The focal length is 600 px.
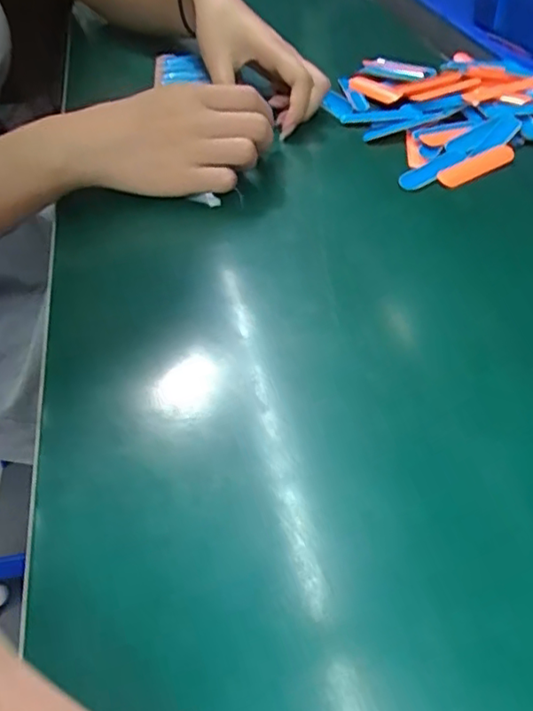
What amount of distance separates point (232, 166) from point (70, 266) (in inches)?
5.50

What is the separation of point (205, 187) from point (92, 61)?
26.1 cm

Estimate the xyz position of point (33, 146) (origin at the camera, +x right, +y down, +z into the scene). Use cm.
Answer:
(-14.0, -12.5, 36.3)

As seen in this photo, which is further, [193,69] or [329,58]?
[329,58]

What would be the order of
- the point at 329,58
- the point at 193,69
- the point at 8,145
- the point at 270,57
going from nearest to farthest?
the point at 8,145
the point at 270,57
the point at 193,69
the point at 329,58

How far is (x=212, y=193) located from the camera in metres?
0.401

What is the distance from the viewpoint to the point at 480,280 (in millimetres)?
344

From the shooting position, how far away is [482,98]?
1.594 ft

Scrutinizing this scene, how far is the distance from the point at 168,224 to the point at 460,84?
27.3 cm

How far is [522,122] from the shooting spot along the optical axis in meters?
0.446

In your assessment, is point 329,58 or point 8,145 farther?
point 329,58

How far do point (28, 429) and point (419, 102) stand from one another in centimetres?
45.7

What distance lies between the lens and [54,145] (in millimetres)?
367

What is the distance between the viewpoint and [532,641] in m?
0.201

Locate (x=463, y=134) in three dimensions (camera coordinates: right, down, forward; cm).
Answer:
(14.5, -16.2, 44.2)

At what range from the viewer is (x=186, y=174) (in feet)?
1.287

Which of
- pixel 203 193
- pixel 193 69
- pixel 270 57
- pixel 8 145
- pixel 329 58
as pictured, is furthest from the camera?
pixel 329 58

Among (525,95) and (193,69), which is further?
(193,69)

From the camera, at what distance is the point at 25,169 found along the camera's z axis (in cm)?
36.3

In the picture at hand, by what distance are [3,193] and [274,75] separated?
0.241 metres

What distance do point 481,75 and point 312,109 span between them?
147 mm

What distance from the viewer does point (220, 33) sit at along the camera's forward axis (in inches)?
18.31

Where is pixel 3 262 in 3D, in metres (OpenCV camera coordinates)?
(-0.245, -0.087, 0.560)
